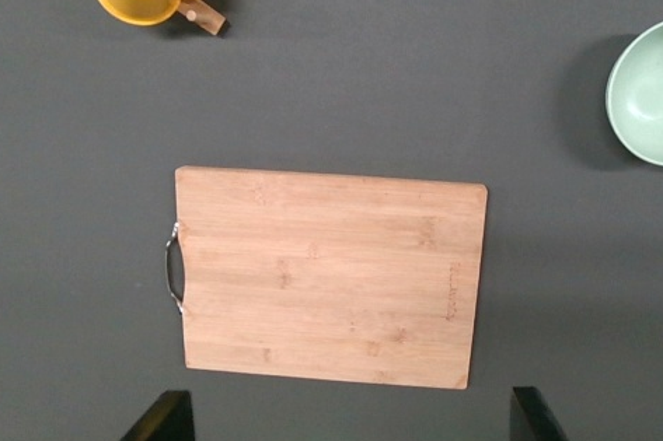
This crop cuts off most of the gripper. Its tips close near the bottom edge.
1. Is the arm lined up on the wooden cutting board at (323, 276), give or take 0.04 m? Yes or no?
no
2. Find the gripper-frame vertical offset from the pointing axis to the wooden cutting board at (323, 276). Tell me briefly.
The gripper should go 0.039 m down.
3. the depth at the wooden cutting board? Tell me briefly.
Its depth is about 0.597 m.
